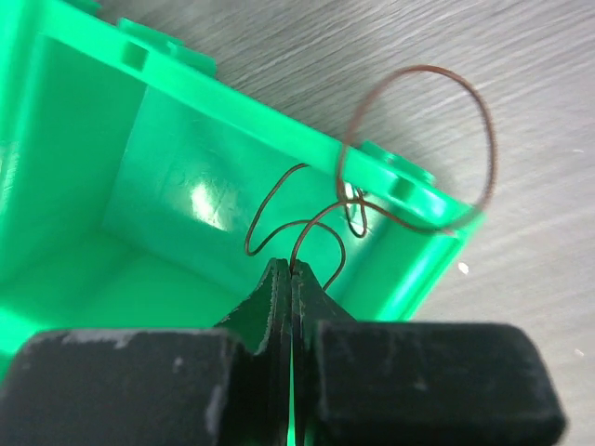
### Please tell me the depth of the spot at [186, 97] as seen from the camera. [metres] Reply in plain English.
The range from the camera to the spot at [186, 97] is 0.107 metres.

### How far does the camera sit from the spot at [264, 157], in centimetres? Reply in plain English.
Along the camera's viewing axis, the spot at [264, 157] is 18.7 centimetres out.

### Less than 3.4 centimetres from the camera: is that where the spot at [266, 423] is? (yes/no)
no

